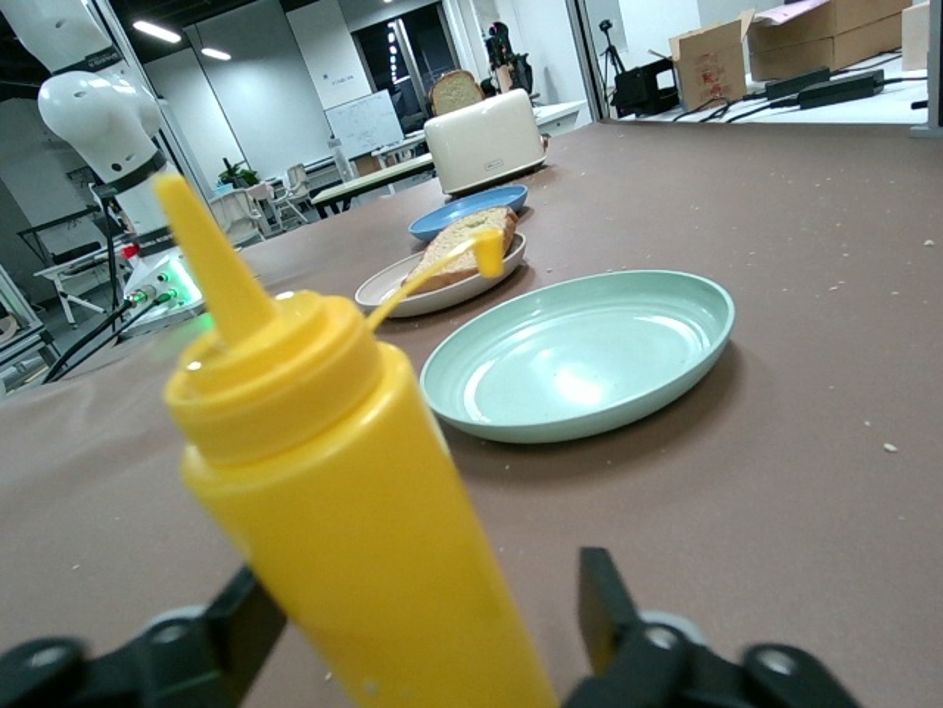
Please determine the vector pointing from the gripper's fingertips to the yellow squeeze bottle, with components in inches along the camera axes (x forward, y left, z up).
Answer:
(-2.7, 0.6, 1.7)
